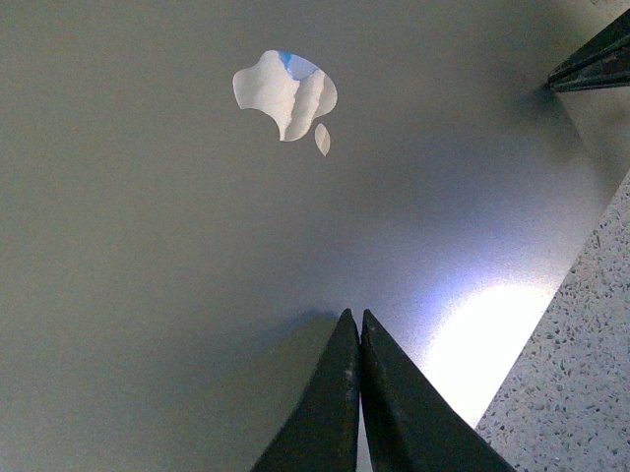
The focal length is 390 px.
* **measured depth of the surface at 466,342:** 12.1 centimetres
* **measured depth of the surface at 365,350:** 8.2 centimetres
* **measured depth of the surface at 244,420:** 9.9 centimetres
